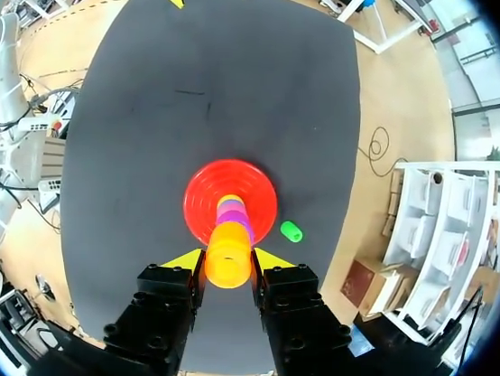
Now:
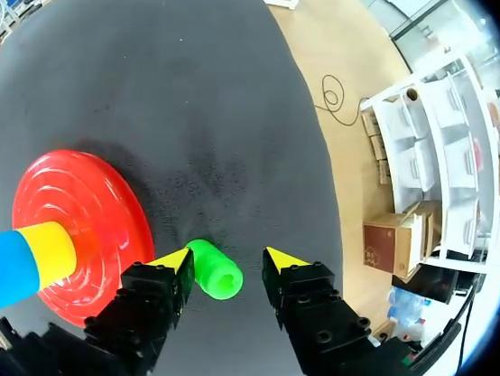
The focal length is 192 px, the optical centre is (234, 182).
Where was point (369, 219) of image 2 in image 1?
[360, 256]
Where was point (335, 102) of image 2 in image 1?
[377, 152]
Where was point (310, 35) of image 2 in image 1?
[382, 86]
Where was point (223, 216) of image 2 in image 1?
[302, 219]
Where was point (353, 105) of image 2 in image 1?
[390, 160]
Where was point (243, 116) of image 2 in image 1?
[325, 184]
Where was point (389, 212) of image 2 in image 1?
[378, 260]
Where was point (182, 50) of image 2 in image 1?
[315, 138]
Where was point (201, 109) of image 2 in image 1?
[312, 175]
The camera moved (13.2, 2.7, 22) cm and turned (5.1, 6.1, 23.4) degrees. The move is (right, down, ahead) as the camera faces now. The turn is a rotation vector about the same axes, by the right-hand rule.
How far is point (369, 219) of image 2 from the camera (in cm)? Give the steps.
Same point in image 1: (360, 256)
Lens distortion: too large to triangulate
Depth ≈ 106.1 cm
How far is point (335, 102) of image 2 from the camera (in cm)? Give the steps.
Same point in image 1: (377, 152)
Lens distortion: too large to triangulate
Depth ≈ 106.0 cm
